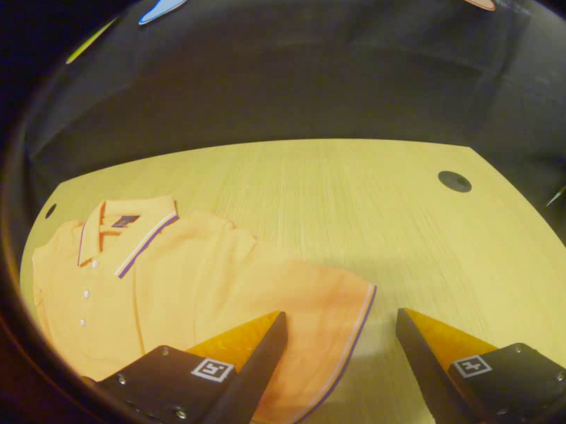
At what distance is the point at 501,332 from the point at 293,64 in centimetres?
42.7

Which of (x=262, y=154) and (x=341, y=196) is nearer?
(x=341, y=196)

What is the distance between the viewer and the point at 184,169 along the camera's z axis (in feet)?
1.04

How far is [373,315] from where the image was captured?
0.13 m

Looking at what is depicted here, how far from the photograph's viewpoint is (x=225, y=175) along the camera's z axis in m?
0.29

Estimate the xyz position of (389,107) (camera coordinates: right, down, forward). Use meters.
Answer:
(0.160, -0.198, 0.296)

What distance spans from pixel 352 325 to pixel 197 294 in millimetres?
119

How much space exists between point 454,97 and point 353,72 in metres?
0.19

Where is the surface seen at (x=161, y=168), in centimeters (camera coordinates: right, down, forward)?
(-21.3, -8.3, 33.5)

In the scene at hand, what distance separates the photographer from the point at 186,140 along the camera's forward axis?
363 mm

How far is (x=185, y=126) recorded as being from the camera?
0.34 meters

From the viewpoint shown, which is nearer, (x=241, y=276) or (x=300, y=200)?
(x=241, y=276)

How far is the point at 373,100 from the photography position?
0.952 ft

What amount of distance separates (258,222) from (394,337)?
16.5cm

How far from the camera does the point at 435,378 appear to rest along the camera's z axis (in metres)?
0.05

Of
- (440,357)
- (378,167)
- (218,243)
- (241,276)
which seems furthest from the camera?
(378,167)

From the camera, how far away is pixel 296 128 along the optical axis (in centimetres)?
34.6

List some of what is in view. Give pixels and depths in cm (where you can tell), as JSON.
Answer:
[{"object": "wooden table", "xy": [395, 228], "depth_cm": 19.2}, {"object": "orange polo shirt", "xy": [171, 291]}]
